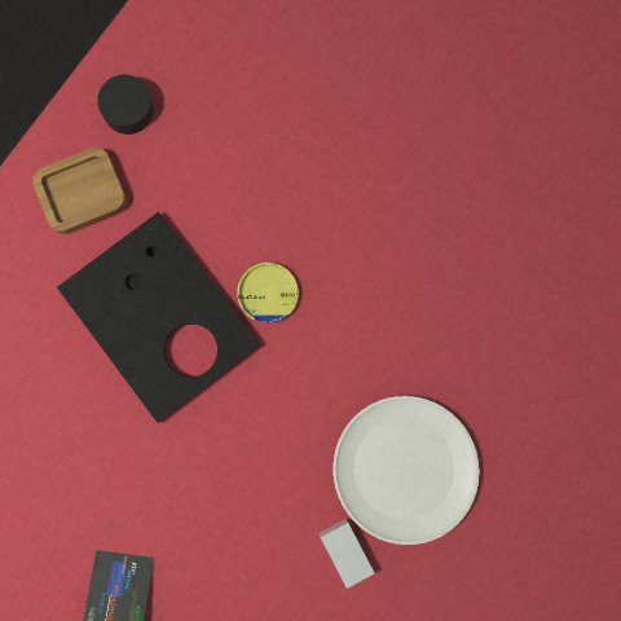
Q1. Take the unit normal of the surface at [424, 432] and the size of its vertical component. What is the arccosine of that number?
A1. 0 degrees

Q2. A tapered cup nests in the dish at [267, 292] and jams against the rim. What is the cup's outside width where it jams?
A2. 0.058m

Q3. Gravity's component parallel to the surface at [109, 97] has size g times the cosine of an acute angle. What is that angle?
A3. 90 degrees

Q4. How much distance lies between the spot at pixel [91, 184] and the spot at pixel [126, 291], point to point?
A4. 0.118m

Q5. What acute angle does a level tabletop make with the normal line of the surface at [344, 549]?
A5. 90 degrees

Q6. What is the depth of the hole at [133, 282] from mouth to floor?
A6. 0.008m

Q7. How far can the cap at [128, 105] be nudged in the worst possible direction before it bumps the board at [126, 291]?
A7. 0.090m

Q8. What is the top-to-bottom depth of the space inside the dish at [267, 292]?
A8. 0.007m

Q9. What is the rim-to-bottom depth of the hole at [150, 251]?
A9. 0.012m

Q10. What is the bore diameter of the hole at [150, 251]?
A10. 0.011m

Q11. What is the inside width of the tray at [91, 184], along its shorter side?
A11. 0.052m

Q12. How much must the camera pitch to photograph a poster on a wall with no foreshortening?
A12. 82 degrees

